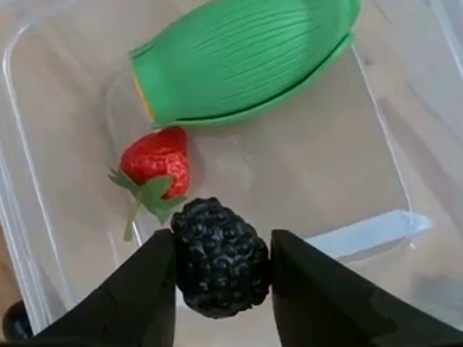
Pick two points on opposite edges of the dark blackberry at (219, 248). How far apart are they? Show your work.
Physical size: about 2.7 cm
Edge pixels: (214, 198), (228, 316)
Apparent size = sqrt((228 - 214)^2 + (316 - 198)^2) = 119 px
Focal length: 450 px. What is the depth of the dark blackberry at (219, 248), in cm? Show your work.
Depth = focal length * physical size / apparent size = 450 * 2.7 / 119 = 10.2 cm
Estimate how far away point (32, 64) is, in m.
0.233
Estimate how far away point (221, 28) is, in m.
0.165
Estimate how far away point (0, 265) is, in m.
0.237
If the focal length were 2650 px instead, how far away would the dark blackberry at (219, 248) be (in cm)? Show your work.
Depth = focal length * physical size / apparent size = 2650 * 2.7 / 119 = 60.1 cm
